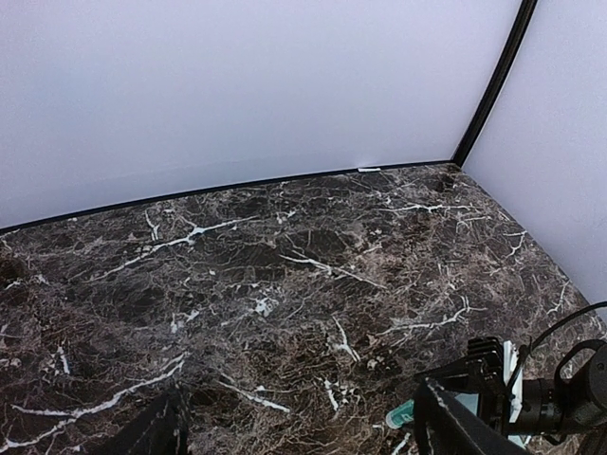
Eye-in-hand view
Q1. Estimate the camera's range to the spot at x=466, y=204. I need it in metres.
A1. 0.710 m.

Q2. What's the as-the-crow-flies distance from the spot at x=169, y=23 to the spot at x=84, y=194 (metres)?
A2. 0.308 m.

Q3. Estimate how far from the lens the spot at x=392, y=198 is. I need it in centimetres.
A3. 65.5 cm.

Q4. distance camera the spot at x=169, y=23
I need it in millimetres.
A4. 360 mm.

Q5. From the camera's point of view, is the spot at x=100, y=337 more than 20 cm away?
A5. Yes.

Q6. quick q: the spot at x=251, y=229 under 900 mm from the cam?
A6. Yes.

